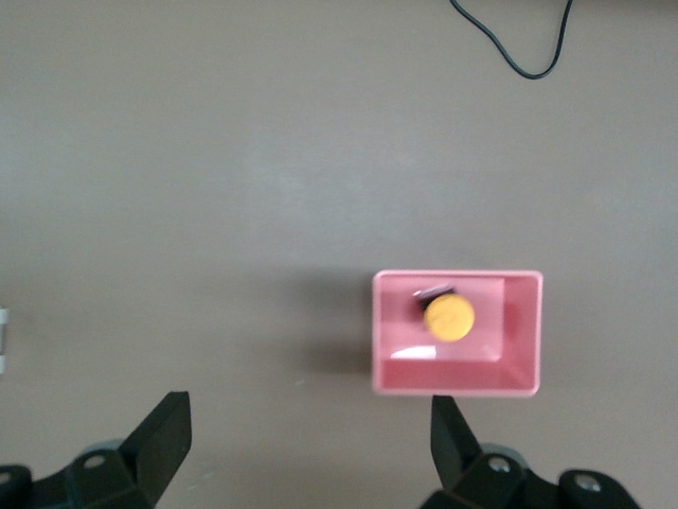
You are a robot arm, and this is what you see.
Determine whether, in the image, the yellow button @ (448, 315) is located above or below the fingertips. above
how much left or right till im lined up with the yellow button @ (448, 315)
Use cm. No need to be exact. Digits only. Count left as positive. -10
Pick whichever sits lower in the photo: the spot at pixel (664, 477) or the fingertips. the spot at pixel (664, 477)
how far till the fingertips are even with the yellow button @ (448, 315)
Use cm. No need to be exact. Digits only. 18
